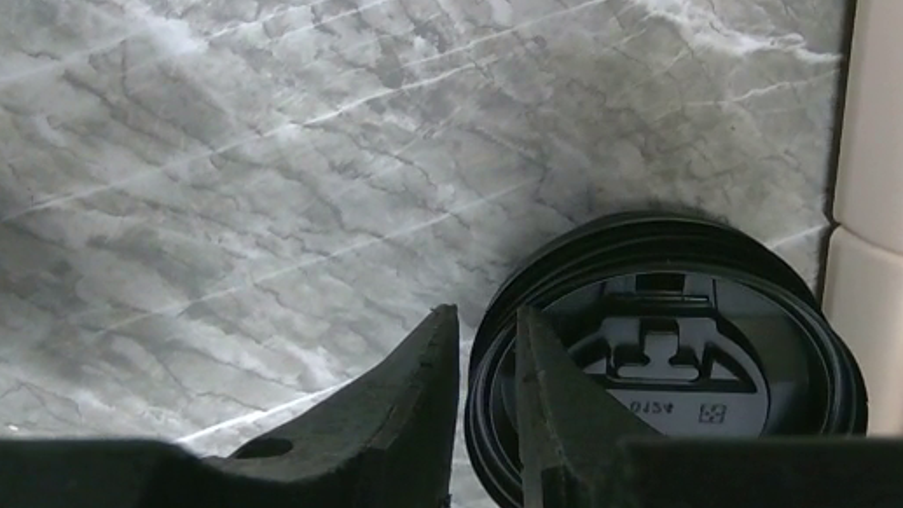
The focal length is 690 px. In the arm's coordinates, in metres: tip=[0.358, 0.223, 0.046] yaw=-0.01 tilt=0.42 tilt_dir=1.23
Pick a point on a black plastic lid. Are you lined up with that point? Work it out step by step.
Black plastic lid: pixel (671, 360)
Where the gripper would land: (473, 247)
Error right in the image: about 0.045 m
Error up in the image: about -0.019 m
Image right, in the arm's axes = (cos(yaw), sin(yaw)) = (cos(-0.01), sin(-0.01)) = (1.000, -0.010)
Image up, in the arm's axes = (-sin(yaw), cos(yaw)) = (0.010, 1.000)
Move = error right * image right + error up * image up = 0.045 * (1.000, -0.010) + (-0.019) * (0.010, 1.000) = (0.045, -0.019) m
Target = tip + move = (0.358, 0.223) + (0.045, -0.019) = (0.403, 0.204) m
Length of the move = sqrt(0.045^2 + (-0.019)^2) = 0.049 m
Lined up (within 0.02 m)? 0.049 >= 0.02, so no
